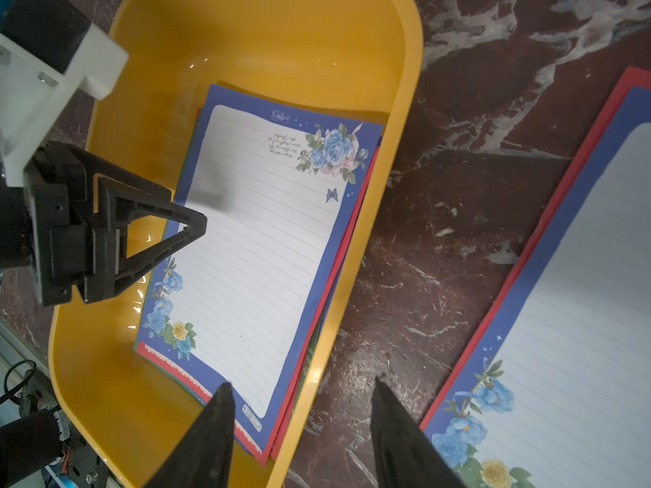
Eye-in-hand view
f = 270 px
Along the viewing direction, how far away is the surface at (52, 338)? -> ~23.0 centimeters
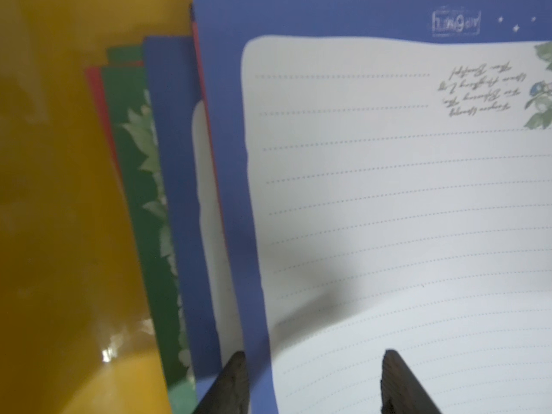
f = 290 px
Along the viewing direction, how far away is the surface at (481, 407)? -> ~12.8 centimeters
